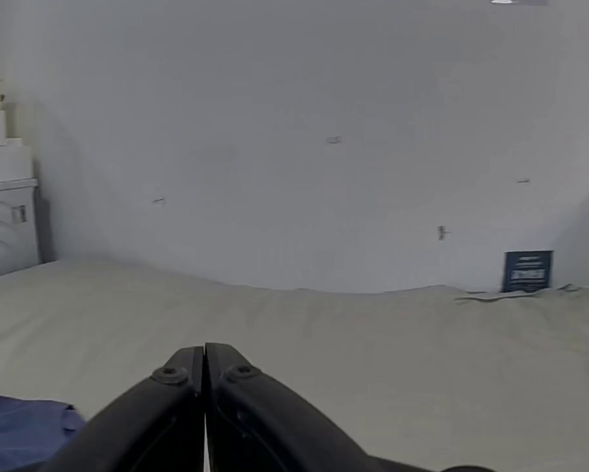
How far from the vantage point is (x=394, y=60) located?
1046 millimetres

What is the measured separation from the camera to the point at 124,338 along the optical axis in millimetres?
757

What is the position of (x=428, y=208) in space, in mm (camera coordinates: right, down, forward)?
(418, -77, 1118)

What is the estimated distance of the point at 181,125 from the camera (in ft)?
4.041

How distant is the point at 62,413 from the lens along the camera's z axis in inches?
17.97

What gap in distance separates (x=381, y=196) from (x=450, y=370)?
0.605 m

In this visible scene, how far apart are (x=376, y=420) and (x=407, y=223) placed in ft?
2.330

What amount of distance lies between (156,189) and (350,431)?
3.585 feet

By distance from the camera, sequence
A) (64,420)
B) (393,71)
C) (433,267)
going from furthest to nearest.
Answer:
1. (433,267)
2. (393,71)
3. (64,420)

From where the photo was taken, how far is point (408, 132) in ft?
3.562

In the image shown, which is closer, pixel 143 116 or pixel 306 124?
pixel 306 124

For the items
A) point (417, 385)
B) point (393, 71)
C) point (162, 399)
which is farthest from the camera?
point (393, 71)

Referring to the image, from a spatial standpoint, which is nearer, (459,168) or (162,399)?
(162,399)

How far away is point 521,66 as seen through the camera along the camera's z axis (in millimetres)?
963

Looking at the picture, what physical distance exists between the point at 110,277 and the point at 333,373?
855 millimetres

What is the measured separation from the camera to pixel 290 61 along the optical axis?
110.9 centimetres

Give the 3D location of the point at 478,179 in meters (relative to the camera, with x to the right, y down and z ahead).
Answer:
(0.576, -0.155, 1.069)

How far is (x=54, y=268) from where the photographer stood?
1171mm

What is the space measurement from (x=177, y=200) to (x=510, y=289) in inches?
46.89

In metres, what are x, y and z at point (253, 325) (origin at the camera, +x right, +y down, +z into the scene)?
(-0.095, 0.219, 0.890)

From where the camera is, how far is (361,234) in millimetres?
1176

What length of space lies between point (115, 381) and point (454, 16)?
1318 mm

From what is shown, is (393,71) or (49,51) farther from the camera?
(49,51)
